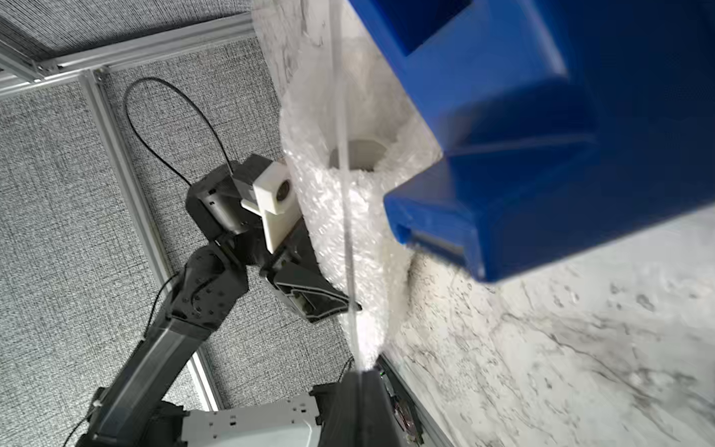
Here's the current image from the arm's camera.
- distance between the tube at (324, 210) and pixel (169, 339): 0.305 m
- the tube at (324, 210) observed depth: 0.186 m
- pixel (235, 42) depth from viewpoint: 0.807 m
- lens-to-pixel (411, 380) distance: 0.467 m
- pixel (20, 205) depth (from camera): 0.723 m
